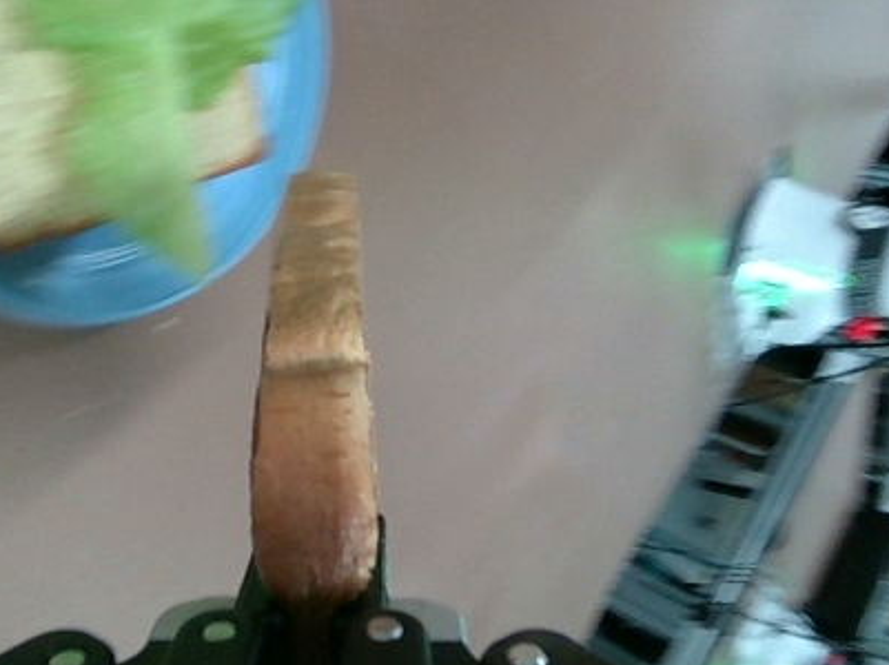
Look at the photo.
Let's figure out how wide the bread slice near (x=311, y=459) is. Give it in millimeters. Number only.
16
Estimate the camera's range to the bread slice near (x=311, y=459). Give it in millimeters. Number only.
124
